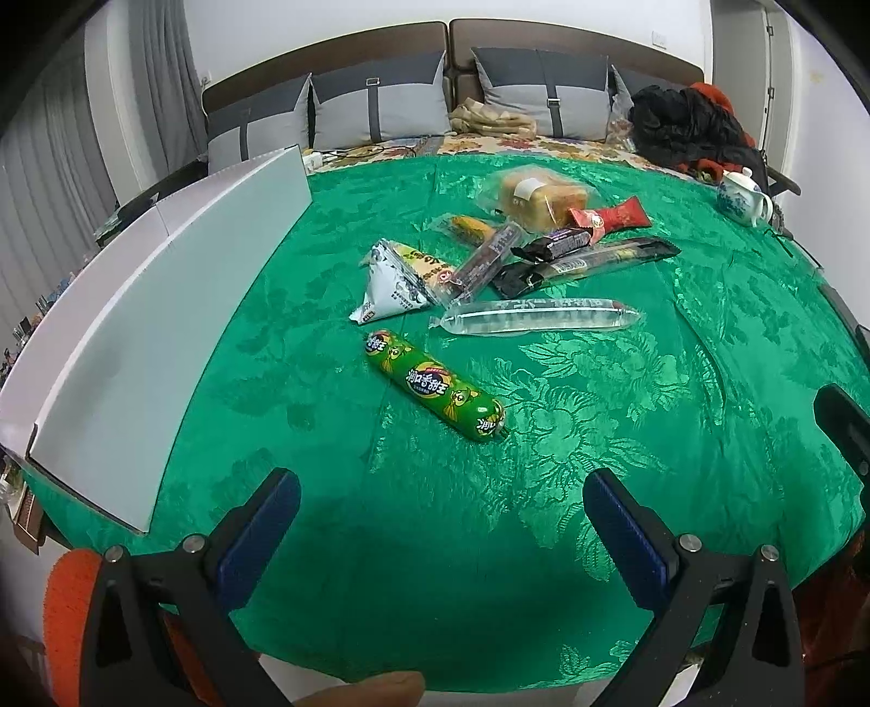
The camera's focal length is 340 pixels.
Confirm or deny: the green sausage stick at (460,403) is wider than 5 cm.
No.
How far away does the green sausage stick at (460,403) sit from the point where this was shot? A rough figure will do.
0.16 m.
